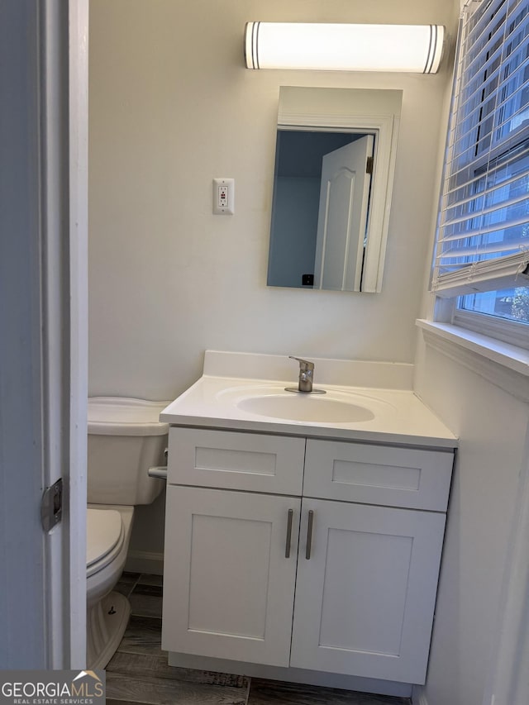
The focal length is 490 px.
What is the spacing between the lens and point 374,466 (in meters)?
1.24

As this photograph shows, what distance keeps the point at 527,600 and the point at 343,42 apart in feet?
5.06

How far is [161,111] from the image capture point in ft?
5.47

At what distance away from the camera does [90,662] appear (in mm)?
1427

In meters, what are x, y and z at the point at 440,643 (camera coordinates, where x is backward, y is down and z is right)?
(-1.20, 0.71, 0.43)

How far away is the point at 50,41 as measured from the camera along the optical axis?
0.49m

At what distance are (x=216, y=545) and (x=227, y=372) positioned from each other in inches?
24.6

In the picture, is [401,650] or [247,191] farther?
[247,191]

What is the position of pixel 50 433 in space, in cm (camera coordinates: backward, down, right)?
(-53, 9, -23)

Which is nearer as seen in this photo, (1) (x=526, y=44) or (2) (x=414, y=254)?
(1) (x=526, y=44)

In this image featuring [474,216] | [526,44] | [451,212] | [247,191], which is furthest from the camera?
[247,191]

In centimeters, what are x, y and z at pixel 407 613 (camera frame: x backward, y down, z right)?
(-128, 68, 37)

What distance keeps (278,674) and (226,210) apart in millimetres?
1451

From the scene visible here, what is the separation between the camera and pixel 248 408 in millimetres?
1551

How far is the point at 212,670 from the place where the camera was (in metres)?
1.44

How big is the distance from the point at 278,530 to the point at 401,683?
1.97 feet

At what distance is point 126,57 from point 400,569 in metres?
1.79

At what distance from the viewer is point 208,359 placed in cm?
175

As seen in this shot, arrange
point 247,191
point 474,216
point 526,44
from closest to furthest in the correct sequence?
point 526,44
point 474,216
point 247,191

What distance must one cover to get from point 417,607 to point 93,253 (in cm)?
151

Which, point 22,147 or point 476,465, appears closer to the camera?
point 22,147

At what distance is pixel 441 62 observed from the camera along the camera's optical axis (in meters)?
1.55

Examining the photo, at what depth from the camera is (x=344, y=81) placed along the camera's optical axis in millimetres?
1601
